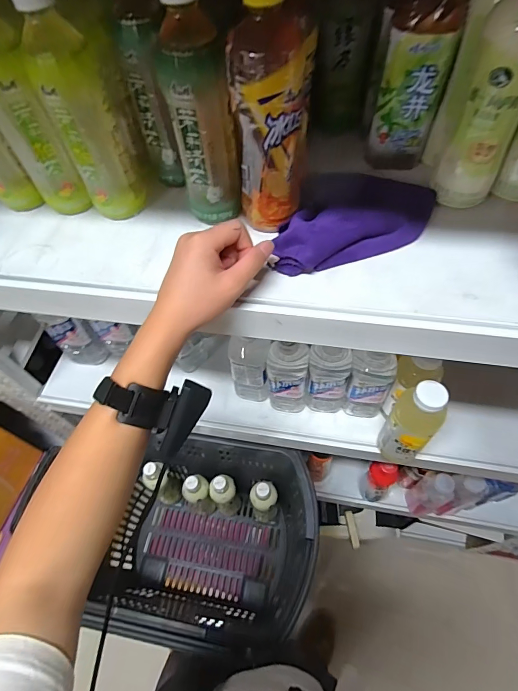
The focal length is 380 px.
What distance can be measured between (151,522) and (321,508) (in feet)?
1.78

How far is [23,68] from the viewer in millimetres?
337

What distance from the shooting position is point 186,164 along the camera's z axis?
0.39m

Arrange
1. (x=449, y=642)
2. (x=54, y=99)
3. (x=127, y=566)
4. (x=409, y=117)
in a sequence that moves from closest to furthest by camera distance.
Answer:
(x=54, y=99), (x=409, y=117), (x=127, y=566), (x=449, y=642)

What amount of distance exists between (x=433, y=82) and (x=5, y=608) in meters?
0.59

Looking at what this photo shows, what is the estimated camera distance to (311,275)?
1.308 feet

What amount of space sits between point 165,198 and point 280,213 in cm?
16.6

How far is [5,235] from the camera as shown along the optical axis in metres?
0.47

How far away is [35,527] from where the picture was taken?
0.959ft

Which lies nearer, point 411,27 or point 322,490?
point 411,27

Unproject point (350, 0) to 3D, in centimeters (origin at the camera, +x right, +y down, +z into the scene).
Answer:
(9.9, -37.7, 40.6)

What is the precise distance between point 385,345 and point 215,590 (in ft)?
2.89

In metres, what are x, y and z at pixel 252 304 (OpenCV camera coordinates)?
(-0.007, -0.042, 0.384)

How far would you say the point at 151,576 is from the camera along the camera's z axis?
3.217 feet

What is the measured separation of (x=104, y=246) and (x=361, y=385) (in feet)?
1.35

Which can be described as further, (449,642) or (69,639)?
(449,642)

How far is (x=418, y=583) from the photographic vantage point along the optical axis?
1.29 m

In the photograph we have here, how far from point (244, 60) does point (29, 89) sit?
211mm

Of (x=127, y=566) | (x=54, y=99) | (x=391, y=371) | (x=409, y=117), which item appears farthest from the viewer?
(x=127, y=566)

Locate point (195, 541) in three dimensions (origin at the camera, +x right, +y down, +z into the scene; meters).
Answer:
(-0.170, 0.524, 1.034)

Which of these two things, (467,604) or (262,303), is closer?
(262,303)

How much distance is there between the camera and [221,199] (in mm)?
415

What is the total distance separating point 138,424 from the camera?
330 mm
